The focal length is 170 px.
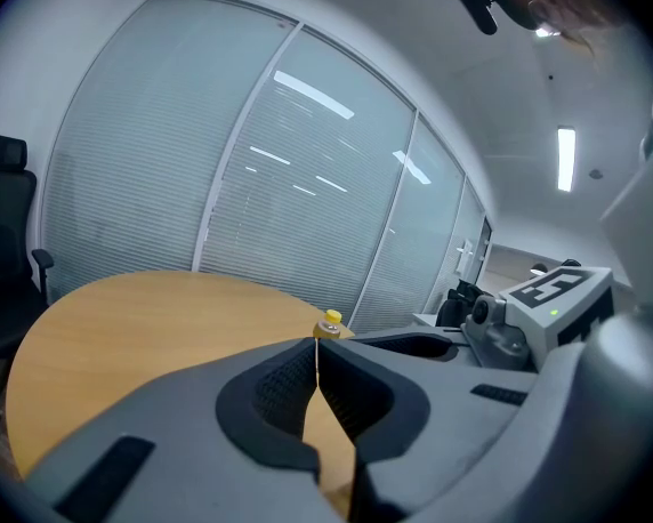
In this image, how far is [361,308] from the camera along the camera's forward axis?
1.34 metres

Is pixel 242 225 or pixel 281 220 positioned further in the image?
pixel 281 220

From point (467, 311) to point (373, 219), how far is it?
78.4 centimetres

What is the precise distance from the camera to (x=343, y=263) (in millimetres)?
1137

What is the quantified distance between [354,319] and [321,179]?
3.433 feet

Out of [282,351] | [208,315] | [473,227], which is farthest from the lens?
[473,227]

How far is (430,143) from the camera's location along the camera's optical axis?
1.24 meters

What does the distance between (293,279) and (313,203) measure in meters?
0.45

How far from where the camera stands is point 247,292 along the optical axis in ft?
2.36

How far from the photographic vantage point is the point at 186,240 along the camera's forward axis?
0.68 m

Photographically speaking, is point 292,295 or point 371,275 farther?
point 371,275

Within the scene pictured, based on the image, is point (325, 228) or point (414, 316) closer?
point (325, 228)

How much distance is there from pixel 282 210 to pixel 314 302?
0.61 metres

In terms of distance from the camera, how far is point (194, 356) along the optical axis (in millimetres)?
301

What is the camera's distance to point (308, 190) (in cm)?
89.2

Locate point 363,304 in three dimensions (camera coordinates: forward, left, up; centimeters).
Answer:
(133.6, -29.4, -33.9)

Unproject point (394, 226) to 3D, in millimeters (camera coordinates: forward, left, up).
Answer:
(1259, -519, 263)

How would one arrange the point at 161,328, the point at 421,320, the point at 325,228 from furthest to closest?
the point at 421,320
the point at 325,228
the point at 161,328

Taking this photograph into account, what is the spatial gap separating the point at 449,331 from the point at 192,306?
644 mm

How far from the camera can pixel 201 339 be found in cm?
35.8

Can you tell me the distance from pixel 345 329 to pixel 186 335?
58.6 centimetres

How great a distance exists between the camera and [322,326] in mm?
417

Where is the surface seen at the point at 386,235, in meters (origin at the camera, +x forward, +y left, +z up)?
(1.244, -0.447, 0.189)
